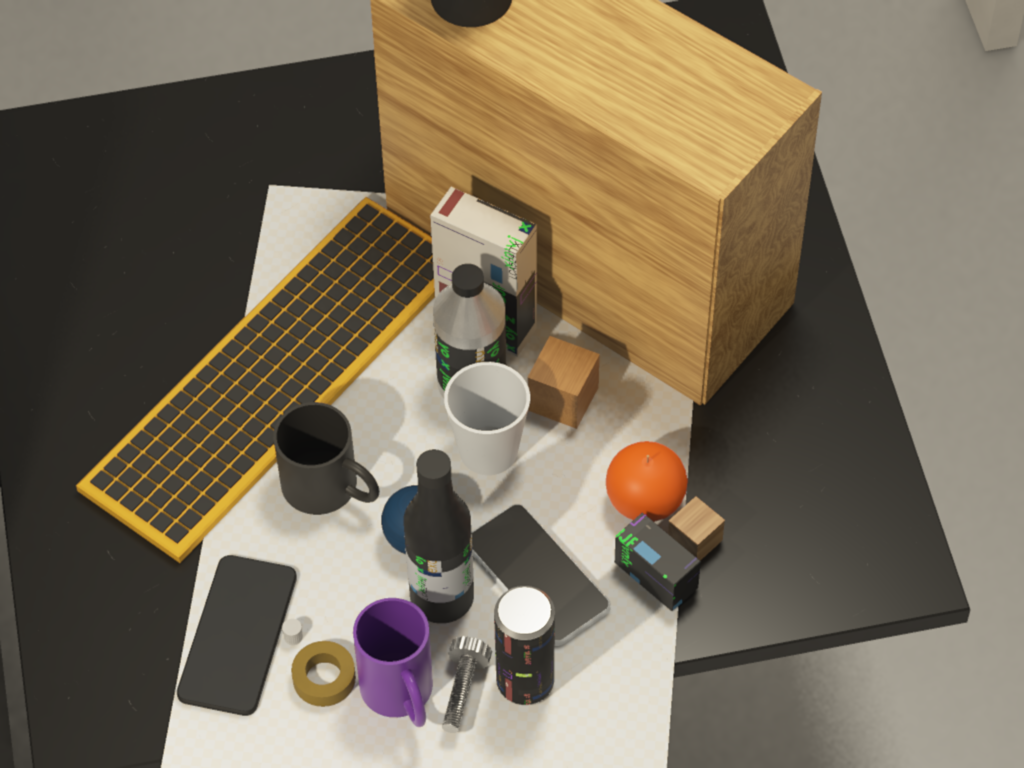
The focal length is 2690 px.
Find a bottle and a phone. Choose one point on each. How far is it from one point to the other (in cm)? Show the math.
Bottle: at (438, 543), depth ≈ 236.6 cm
Phone: at (237, 635), depth ≈ 247.1 cm
Difference in the image plane ≈ 20.8 cm
Depth difference = 247.1 - 236.6 = 10.5 cm
Distance = sqrt(difference in the image plane^2 + depth difference^2) = sqrt(20.8^2 + 10.5^2) = 23.3 cm
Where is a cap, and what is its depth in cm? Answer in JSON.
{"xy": [292, 632], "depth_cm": 245.9}
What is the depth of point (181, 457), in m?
2.567
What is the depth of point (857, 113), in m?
3.765
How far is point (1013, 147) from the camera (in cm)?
372.9
